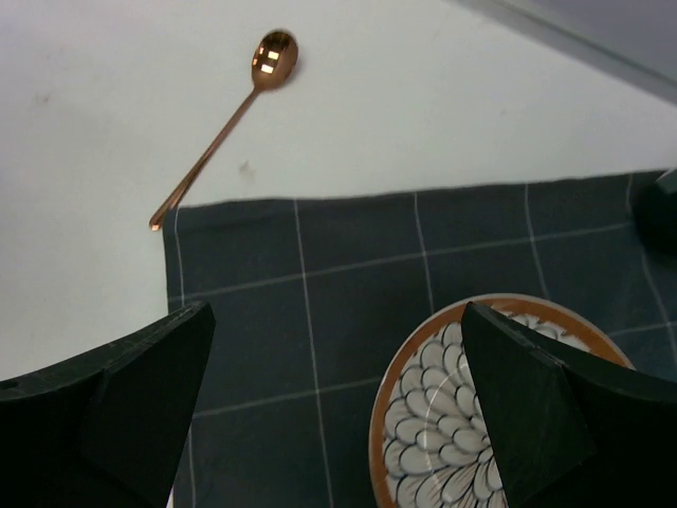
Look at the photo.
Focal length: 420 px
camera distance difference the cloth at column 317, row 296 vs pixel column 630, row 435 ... 0.266 meters
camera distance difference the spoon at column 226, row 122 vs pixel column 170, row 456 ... 0.254 meters
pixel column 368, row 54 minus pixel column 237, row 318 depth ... 0.073 meters
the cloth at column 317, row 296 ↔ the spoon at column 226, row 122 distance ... 0.176 meters
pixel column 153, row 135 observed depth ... 0.362 meters
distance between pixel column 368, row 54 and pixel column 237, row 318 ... 0.272 meters
